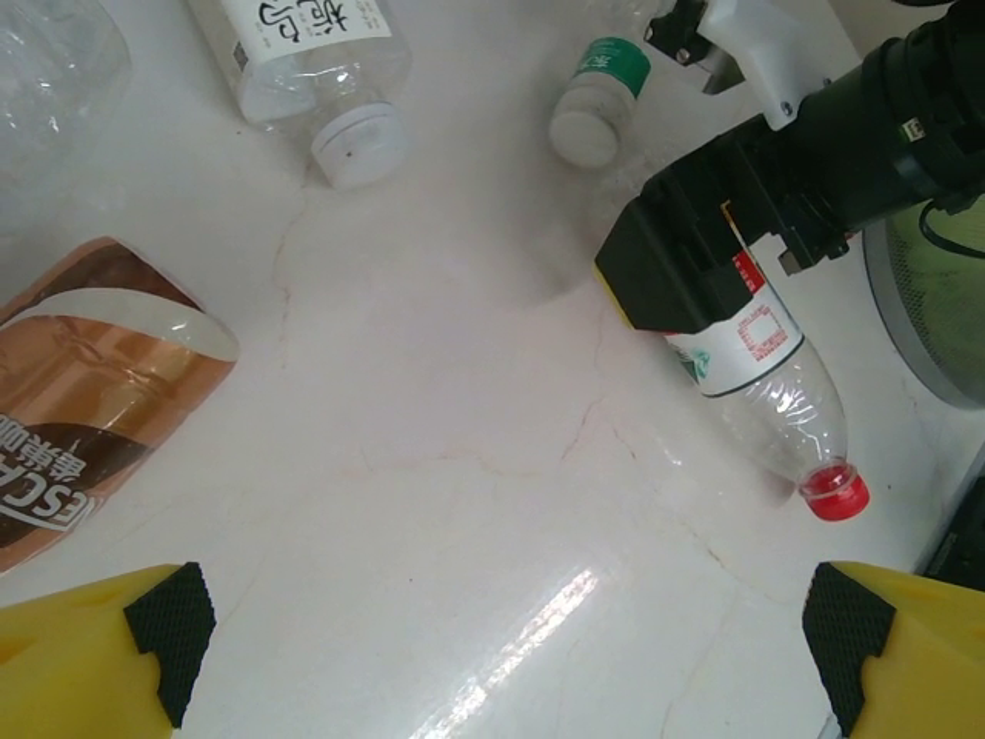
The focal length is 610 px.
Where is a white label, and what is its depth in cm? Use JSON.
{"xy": [744, 347], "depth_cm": 29.9}
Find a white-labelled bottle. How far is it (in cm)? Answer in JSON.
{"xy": [313, 70], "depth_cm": 23.6}
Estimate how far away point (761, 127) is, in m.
0.234
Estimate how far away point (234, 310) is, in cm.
24.3
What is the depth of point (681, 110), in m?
0.399
